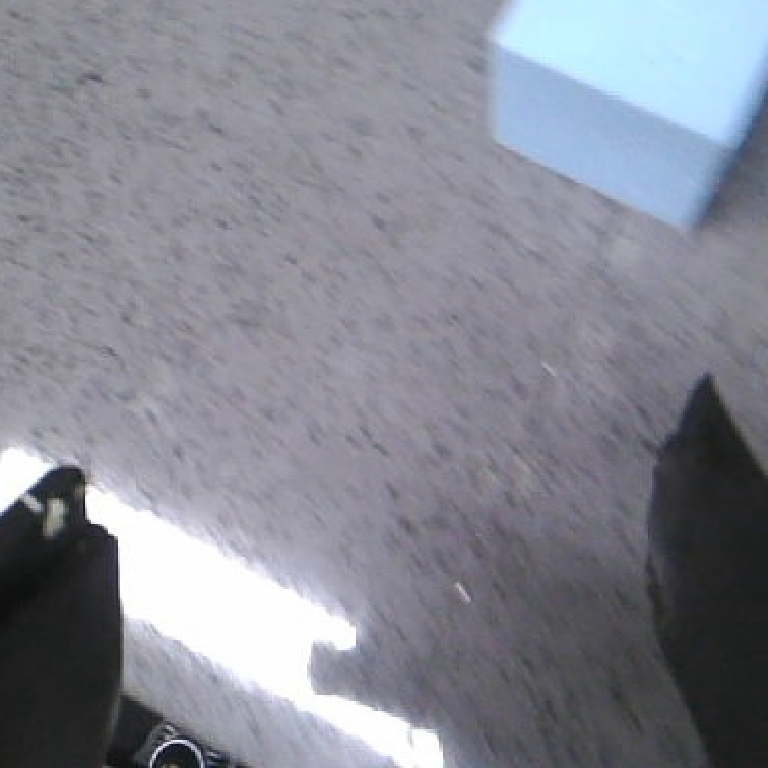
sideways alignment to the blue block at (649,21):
right 6.7 centimeters
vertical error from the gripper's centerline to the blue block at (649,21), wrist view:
up 3.9 centimeters
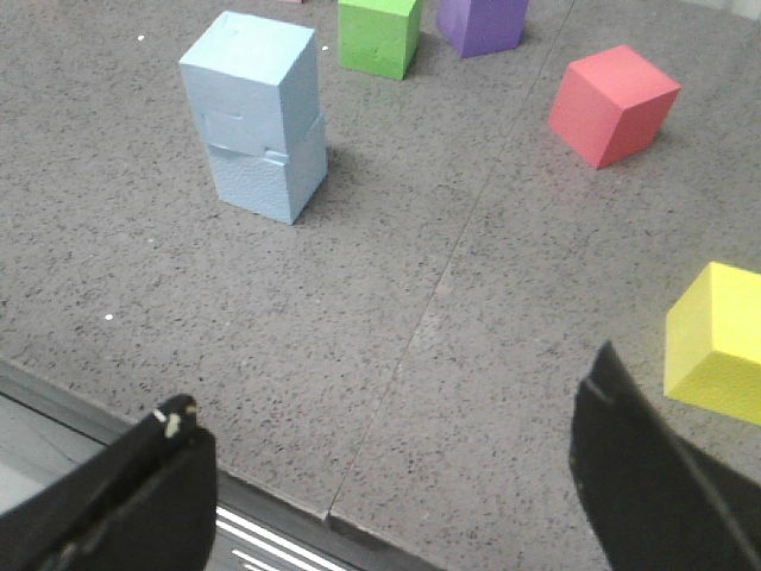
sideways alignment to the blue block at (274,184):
left 7.4 centimeters
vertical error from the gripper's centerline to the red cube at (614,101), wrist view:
up 3.6 centimeters
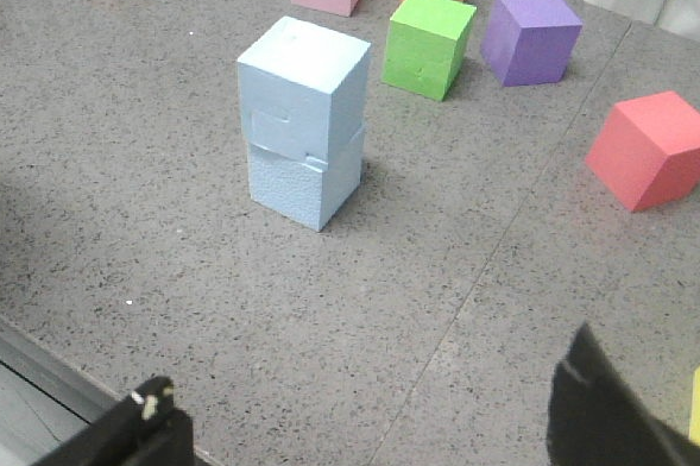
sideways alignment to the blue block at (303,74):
left 3.4 centimeters
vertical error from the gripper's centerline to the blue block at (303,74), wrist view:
up 4.9 centimeters
